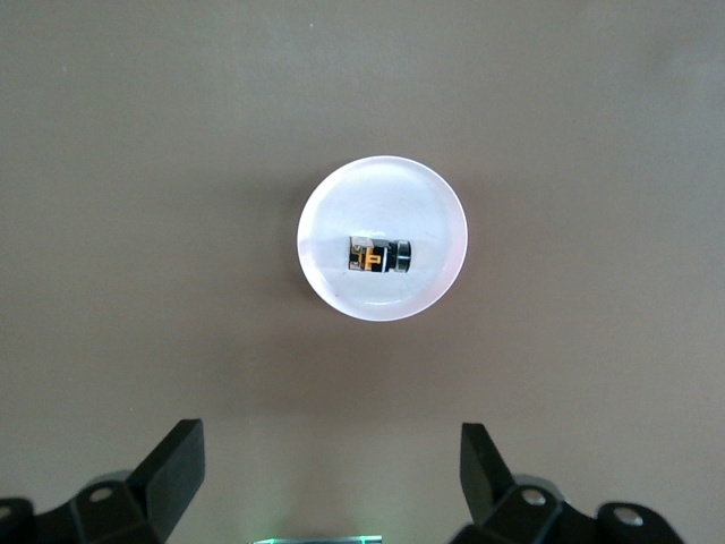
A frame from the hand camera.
### So, are my fingers currently left of the orange switch at (x=380, y=256)?
Yep

### In which horizontal direction in the image should the gripper be moved to line up with the small pink plate at (x=386, y=193)?
right

